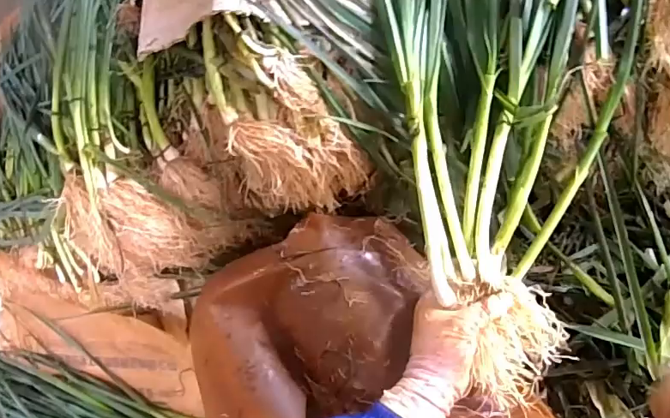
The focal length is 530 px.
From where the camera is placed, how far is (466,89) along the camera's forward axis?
540 mm

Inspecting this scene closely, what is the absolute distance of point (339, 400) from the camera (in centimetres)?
52.5

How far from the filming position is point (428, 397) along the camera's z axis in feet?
1.39

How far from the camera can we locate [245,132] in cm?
51.6

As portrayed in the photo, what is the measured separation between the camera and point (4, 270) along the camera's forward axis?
914 millimetres

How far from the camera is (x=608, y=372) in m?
0.61

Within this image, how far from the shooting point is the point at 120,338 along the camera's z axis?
0.94 meters

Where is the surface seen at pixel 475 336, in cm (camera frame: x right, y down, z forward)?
(12.1, 11.0, 43.4)

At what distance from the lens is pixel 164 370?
902mm

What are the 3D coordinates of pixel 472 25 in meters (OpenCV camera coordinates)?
(0.141, -0.203, 0.535)

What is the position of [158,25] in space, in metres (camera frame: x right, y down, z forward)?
(-0.207, -0.218, 0.564)

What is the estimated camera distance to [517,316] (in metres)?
0.45
